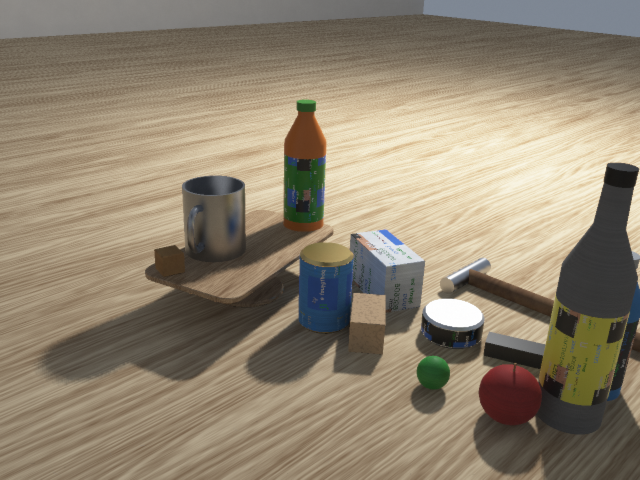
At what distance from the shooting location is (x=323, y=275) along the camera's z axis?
2.869 ft

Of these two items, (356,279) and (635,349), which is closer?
(635,349)

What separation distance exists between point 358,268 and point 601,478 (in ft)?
1.540

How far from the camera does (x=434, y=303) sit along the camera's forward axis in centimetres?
93.3

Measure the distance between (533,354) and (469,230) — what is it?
0.462 m

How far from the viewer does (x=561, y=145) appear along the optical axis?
1.895 m

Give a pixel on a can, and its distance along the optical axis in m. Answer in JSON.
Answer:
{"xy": [452, 323], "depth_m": 0.884}

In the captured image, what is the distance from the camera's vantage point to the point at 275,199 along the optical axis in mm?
1403

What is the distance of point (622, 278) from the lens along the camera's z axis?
2.181 feet

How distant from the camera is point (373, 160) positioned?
5.555 ft

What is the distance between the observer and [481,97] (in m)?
2.510

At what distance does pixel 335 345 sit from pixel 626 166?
0.427 m

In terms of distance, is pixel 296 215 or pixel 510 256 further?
pixel 510 256

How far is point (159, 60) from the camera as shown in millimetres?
3063

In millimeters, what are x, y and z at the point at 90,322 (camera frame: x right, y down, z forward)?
(-321, 116, 921)

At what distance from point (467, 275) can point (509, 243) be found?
0.719 ft

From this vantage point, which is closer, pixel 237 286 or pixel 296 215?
pixel 237 286

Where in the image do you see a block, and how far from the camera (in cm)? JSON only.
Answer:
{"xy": [169, 260], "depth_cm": 89.0}

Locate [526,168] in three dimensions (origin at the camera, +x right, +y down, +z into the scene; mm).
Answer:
(526, -182, 1674)
